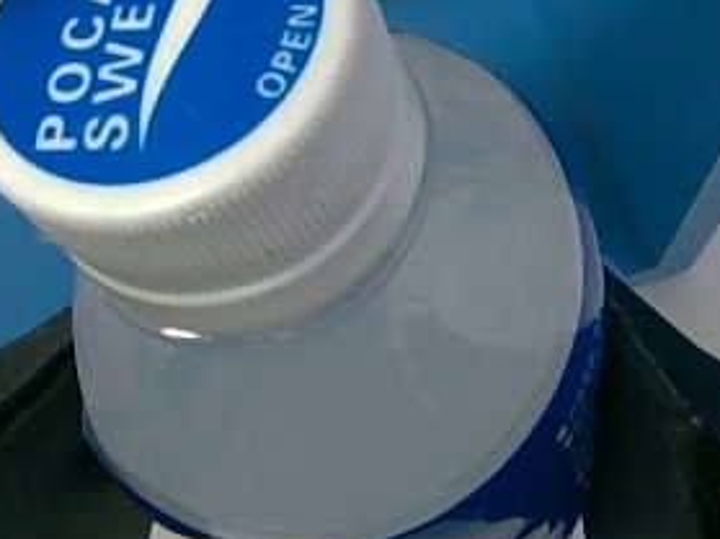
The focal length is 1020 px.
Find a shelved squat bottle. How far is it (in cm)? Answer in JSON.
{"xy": [326, 233], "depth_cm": 7.8}
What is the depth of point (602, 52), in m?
0.246
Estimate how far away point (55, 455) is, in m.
0.097
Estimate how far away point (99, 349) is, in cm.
10.4
